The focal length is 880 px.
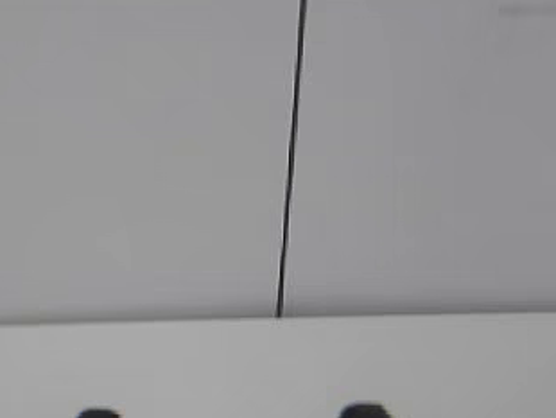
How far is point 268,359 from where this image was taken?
0.610 meters

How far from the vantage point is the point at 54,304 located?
62.8 centimetres

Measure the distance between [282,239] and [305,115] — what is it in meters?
0.096

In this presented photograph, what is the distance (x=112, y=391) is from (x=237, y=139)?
7.30 inches

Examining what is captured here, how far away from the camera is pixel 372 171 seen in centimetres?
61.2

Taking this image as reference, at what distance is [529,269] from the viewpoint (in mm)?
675

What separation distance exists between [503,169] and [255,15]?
0.210 meters

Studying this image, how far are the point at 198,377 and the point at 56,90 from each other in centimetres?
21.0

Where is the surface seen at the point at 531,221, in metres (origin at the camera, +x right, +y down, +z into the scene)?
(0.182, 0.009, 0.653)

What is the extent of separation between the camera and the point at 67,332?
0.620 meters

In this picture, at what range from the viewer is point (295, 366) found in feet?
1.982

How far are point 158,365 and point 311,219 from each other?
0.147 meters

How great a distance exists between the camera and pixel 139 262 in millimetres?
620

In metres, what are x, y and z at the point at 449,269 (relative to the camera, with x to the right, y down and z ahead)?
(0.126, 0.045, 0.664)

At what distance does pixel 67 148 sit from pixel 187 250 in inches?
4.49

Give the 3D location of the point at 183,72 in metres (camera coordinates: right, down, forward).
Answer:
(-0.060, -0.086, 0.554)

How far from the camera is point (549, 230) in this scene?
0.659m

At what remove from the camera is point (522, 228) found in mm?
654
